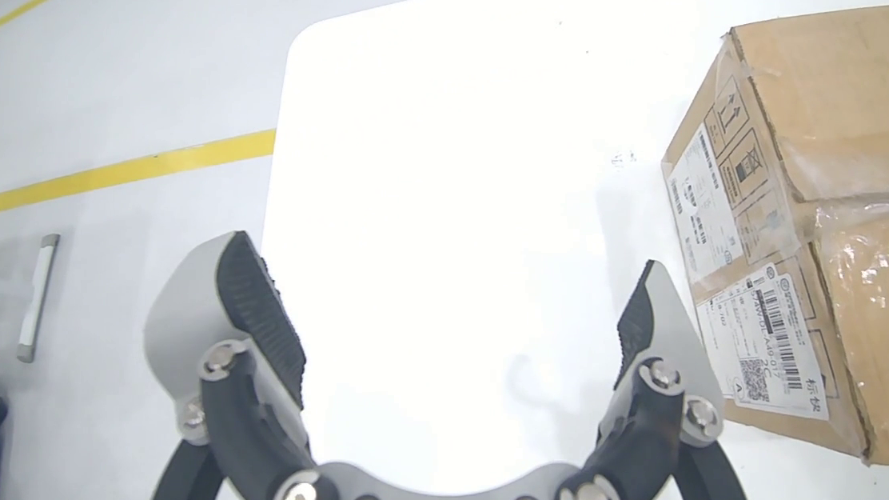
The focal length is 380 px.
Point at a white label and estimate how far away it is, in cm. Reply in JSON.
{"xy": [757, 342], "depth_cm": 23.3}
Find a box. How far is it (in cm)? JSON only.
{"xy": [821, 158], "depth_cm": 19.0}
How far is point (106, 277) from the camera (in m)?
1.284
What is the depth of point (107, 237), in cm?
133.9
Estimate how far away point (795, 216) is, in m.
0.186
